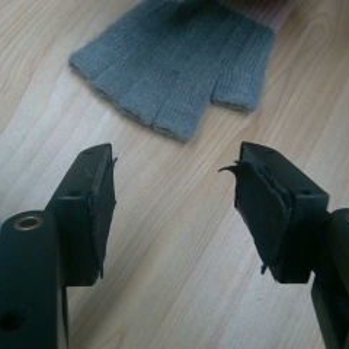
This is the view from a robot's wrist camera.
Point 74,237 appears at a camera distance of 7.8 cm.
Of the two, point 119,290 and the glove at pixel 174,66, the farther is the glove at pixel 174,66.
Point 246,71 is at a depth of 21.1 cm.
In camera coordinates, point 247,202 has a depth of 10.3 cm.
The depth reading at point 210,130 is 19.8 cm.
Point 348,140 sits 20.9 cm from the camera.
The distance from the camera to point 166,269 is 16.4 cm.
